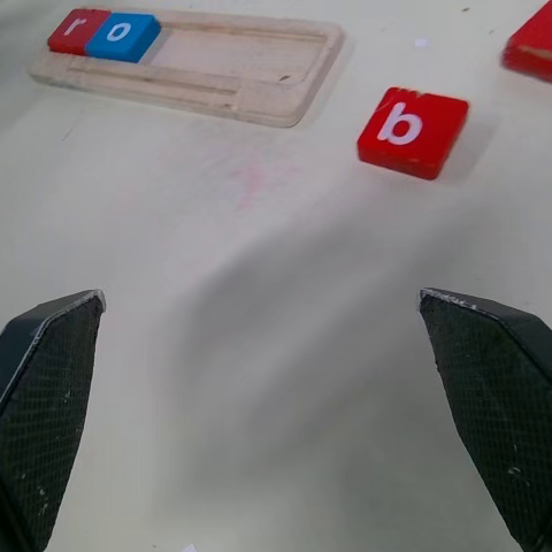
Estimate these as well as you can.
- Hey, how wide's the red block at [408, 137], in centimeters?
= 3.0
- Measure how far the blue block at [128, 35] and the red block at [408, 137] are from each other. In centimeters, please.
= 15.4
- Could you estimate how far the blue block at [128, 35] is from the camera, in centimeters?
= 22.9
